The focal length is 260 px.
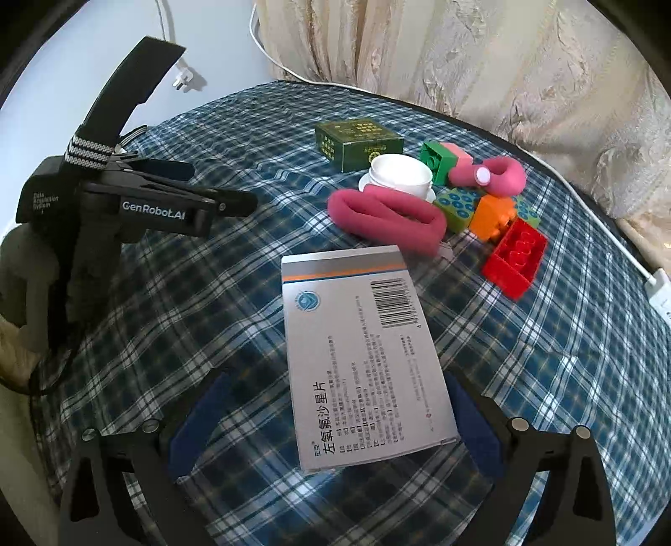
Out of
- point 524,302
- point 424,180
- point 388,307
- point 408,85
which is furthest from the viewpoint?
point 408,85

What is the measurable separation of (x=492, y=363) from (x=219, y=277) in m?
0.170

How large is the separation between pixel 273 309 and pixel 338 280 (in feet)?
0.137

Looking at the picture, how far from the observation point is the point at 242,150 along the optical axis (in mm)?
254

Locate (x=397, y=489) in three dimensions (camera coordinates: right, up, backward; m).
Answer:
(0.027, -0.086, -0.090)

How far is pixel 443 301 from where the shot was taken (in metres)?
0.142

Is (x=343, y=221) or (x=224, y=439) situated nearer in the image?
(x=224, y=439)

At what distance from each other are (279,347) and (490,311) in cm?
12.4

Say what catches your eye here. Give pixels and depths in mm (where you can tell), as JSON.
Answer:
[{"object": "green box", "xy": [357, 141], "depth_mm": 195}, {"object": "saucer", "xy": [363, 182]}]

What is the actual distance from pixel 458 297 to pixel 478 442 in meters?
0.094

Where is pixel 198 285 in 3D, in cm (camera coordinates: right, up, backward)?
(-8.8, 0.6, -14.9)

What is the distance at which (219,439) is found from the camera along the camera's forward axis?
101 mm

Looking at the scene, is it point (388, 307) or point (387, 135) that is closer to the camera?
point (388, 307)

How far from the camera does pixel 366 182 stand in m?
0.200

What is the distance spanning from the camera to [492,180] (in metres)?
0.140

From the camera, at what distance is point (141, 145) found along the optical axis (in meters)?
0.332

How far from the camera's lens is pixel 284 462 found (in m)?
0.097

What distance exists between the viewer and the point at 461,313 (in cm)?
13.8
